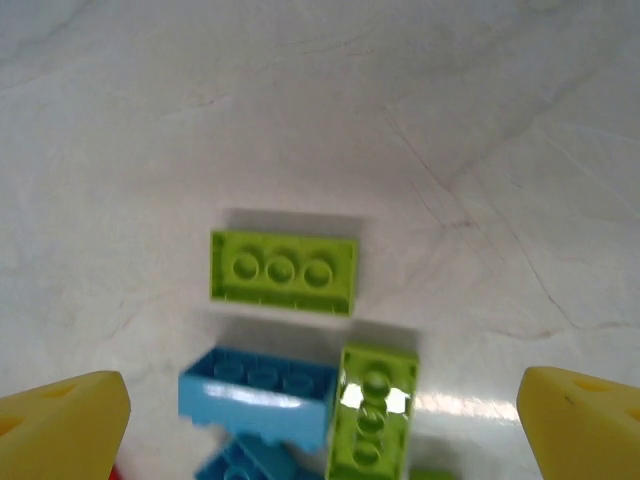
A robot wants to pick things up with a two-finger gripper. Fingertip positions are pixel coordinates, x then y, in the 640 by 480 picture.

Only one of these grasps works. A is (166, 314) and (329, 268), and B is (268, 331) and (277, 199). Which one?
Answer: B

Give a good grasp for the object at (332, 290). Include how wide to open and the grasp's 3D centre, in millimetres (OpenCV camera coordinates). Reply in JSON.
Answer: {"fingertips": [[284, 327], [288, 207]], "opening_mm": 54, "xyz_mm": [-13, 12, 175]}

